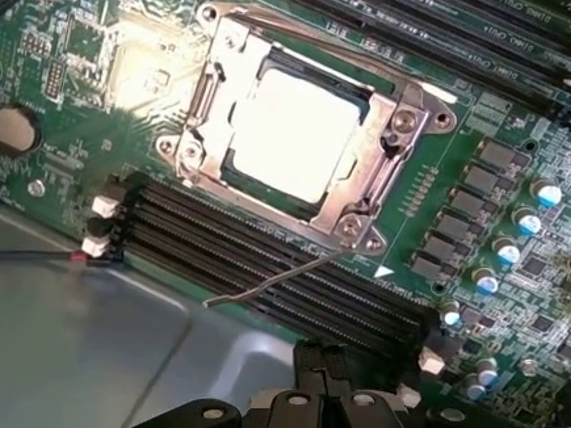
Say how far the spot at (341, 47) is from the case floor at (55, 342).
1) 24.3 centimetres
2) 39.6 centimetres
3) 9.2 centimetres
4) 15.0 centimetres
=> 4
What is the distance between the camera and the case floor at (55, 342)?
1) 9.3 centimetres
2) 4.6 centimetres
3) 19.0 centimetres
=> 3
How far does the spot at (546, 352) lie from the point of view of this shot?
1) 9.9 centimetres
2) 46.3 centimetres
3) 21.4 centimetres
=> 3
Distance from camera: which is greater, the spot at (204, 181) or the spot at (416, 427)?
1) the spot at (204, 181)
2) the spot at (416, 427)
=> 1
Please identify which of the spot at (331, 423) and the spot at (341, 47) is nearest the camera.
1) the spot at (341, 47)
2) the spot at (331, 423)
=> 2
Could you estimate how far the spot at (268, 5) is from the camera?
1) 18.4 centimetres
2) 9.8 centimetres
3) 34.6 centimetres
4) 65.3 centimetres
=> 1
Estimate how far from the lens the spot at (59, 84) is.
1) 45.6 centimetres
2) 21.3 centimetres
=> 2
